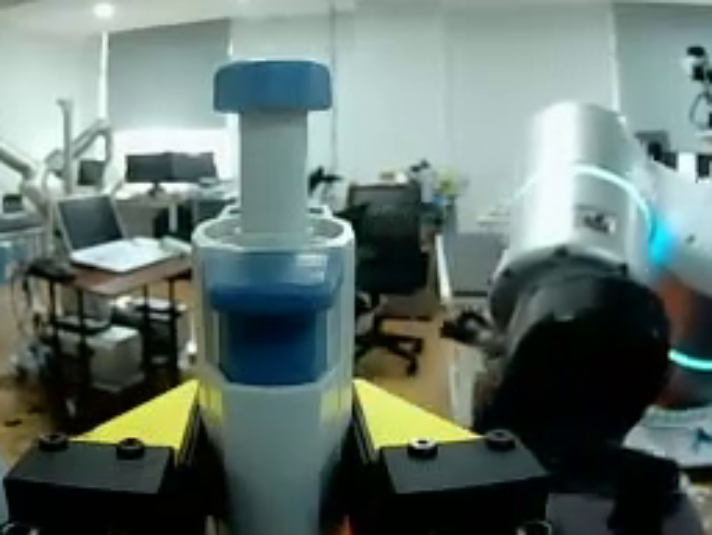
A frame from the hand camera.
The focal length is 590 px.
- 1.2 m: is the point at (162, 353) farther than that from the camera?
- yep
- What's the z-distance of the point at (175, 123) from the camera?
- 5.64 m
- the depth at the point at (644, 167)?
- 0.37 m
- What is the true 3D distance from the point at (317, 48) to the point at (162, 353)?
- 3.50 m
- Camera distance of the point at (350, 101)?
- 5.21 m
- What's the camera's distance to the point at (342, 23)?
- 5.09 m
